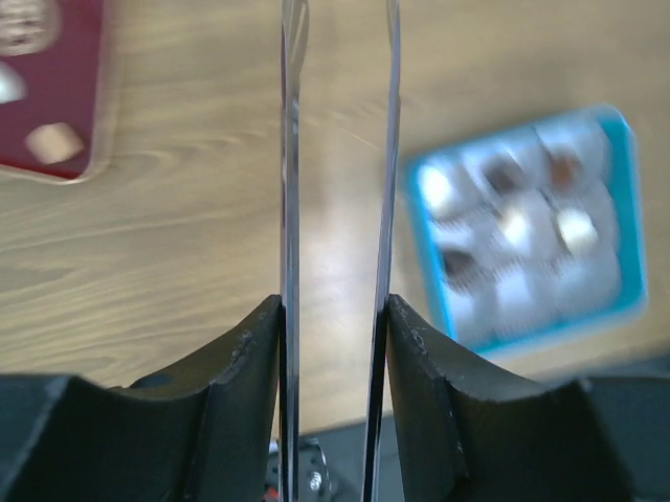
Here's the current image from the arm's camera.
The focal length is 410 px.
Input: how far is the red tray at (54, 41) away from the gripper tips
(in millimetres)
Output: Measured from the fingertips, the red tray at (54, 41) is 352 mm away.
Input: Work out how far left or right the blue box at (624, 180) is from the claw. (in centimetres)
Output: To be in line with the blue box at (624, 180), the fingertips should slide 25.4 cm to the right.
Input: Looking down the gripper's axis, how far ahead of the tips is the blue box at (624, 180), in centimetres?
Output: The along-axis distance from the fingertips to the blue box at (624, 180) works out to 19.5 cm.
